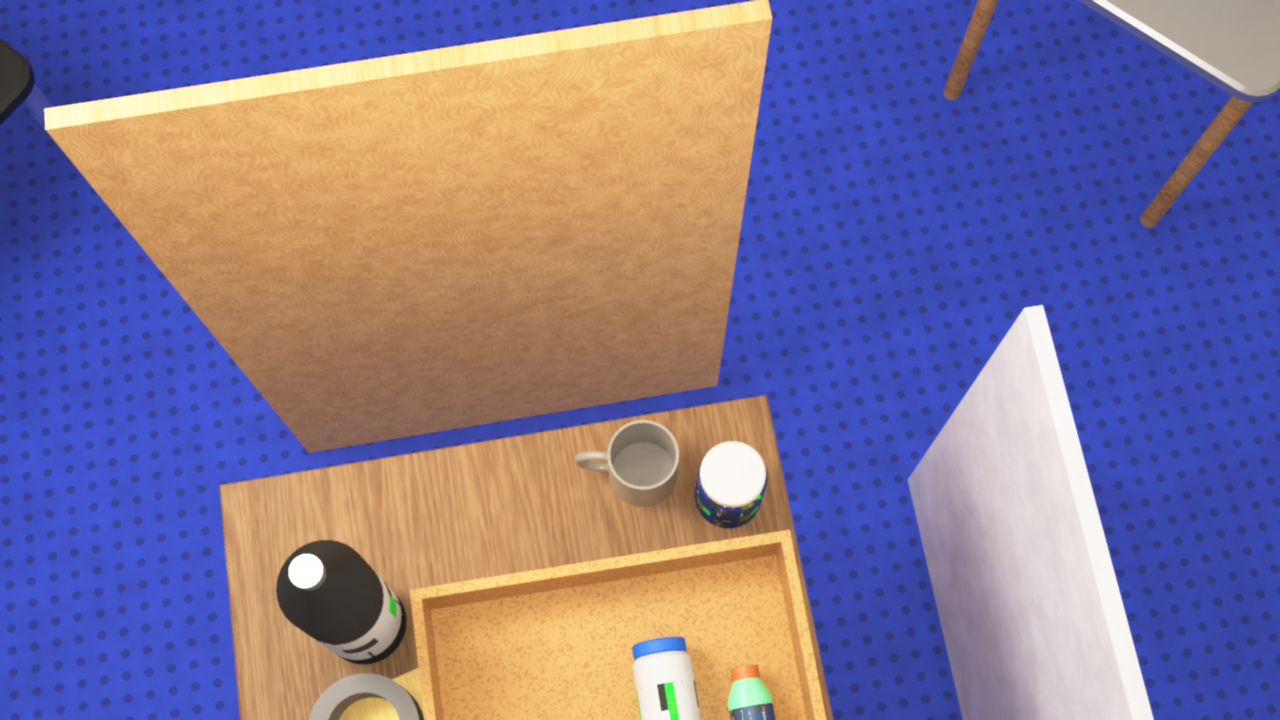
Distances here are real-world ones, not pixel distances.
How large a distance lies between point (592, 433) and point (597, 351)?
1.424 ft

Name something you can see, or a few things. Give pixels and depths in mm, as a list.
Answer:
- jar (730, 484): 1601 mm

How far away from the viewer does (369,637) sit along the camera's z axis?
5.025 ft

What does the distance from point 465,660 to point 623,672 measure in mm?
169

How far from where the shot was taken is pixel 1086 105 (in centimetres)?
256.3

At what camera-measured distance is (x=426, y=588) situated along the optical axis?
63.17 inches

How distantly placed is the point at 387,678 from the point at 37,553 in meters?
0.978

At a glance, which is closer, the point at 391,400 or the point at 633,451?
the point at 633,451

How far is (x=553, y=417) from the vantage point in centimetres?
239.9

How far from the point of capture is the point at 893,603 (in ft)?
7.572

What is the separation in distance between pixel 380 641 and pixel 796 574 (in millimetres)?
432

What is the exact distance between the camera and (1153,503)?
7.723ft

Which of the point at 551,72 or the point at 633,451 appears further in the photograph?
the point at 633,451

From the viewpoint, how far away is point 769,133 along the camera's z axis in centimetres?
254.9

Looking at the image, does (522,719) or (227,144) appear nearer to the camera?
(227,144)

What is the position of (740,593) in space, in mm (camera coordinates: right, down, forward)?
(109, 252, 1674)

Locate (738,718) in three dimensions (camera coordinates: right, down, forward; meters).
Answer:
(0.101, 0.369, 1.595)

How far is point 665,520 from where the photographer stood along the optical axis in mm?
1702
